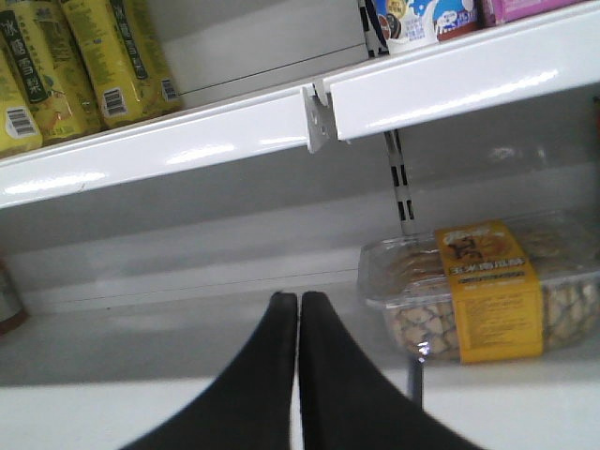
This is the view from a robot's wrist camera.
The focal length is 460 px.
Between point x=254, y=180 and point x=502, y=177, the one that lies farther from the camera is point x=254, y=180.
The camera sees point x=322, y=312 at a depth of ten centimetres.
A straight line from point x=560, y=126 to point x=487, y=224 would be fifteen centimetres long.
The camera is separated from point x=487, y=224 by fifty-two centimetres.
